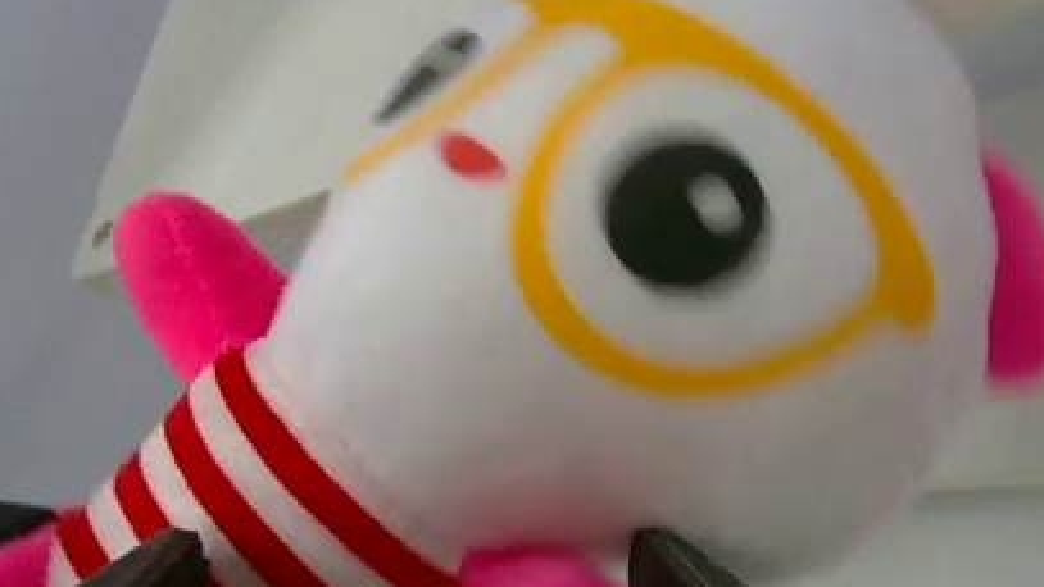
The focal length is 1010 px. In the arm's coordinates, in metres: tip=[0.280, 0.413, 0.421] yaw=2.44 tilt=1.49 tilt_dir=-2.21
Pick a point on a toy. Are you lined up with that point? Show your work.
Toy: pixel (678, 260)
Going straight down, the gripper lands at: (415, 547)
Offset right in the picture ≈ 0.049 m
Offset up in the picture ≈ 0.026 m
Picture right, in the arm's axes = (cos(yaw), sin(yaw)) = (cos(2.44), sin(2.44)) = (-0.764, 0.645)
Picture up, in the arm's axes = (-sin(yaw), cos(yaw)) = (-0.645, -0.764)
Move = offset right × picture right + offset up × picture up = 0.049 × (-0.764, 0.645) + 0.026 × (-0.645, -0.764) = (-0.054, 0.012) m
Target = tip + move = (0.280, 0.413) + (-0.054, 0.012) = (0.226, 0.425) m
Distance to move = √((-0.054)² + 0.012²) = 0.055 m
Lined up (within 0.02 m)? 0.055 ≥ 0.02, so no
